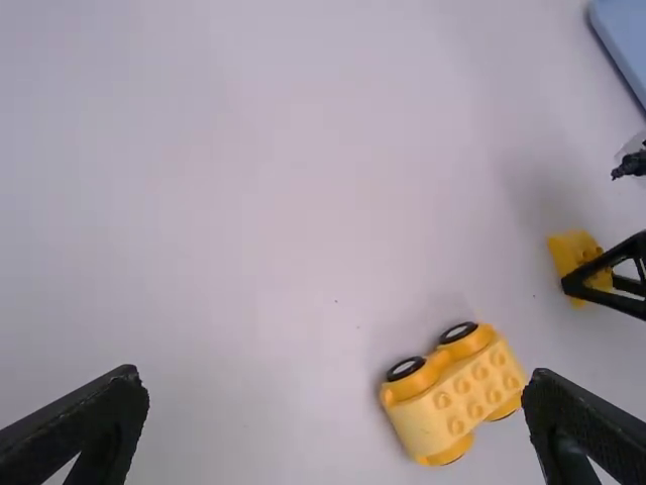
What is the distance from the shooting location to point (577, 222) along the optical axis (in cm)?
35.4

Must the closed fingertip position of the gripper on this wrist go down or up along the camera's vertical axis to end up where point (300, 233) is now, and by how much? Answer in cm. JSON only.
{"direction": "up", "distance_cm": 4.3}

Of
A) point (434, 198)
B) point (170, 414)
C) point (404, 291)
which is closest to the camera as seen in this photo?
point (170, 414)

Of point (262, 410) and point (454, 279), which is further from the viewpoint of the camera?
point (454, 279)

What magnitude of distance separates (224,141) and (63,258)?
4.85 inches

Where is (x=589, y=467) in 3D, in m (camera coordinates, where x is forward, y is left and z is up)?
(0.080, -0.053, -0.046)

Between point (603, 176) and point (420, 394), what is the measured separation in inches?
11.92

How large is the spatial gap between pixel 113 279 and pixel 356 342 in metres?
0.156

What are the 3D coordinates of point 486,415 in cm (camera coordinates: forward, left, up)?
(23.6, -9.3, -10.2)

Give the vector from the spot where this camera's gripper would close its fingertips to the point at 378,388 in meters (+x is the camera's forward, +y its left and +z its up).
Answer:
(0.166, -0.030, -0.060)

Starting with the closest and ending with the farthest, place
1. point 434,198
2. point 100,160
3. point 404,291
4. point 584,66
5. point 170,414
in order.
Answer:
point 170,414, point 100,160, point 404,291, point 434,198, point 584,66

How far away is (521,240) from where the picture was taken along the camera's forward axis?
0.330 meters

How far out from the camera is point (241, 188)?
26.9 centimetres

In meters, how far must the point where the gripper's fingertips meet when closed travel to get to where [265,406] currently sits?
0.161

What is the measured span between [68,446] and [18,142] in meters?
0.239

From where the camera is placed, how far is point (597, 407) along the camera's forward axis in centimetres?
7.1

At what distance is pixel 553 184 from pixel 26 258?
405 millimetres

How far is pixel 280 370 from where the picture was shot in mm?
246

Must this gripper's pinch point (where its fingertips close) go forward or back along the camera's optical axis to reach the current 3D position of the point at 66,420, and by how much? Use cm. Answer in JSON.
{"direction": "back", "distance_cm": 2.7}

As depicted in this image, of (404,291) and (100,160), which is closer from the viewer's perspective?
(100,160)

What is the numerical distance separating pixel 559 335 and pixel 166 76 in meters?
0.359

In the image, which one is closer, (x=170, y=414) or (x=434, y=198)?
(x=170, y=414)

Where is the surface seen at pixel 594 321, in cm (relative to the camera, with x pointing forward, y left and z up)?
(33.1, -22.2, -6.4)

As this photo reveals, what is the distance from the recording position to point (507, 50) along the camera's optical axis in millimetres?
388

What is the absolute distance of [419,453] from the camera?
0.758 ft

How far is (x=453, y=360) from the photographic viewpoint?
25.9 centimetres

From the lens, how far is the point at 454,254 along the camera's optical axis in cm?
30.6
